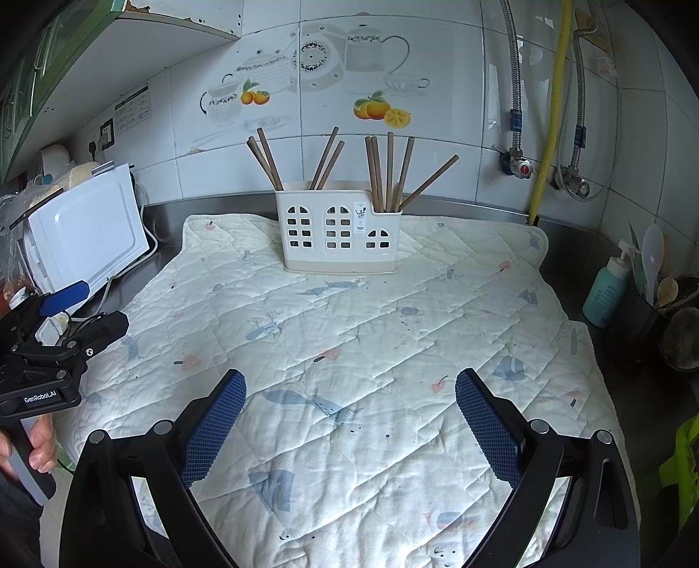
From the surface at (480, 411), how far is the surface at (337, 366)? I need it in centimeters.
22.0cm
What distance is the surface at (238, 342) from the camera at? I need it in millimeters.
316mm
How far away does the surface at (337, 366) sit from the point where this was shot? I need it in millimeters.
289mm
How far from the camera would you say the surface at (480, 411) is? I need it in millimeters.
80mm
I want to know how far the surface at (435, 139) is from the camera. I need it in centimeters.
39.9cm
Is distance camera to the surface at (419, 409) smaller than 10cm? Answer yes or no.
no
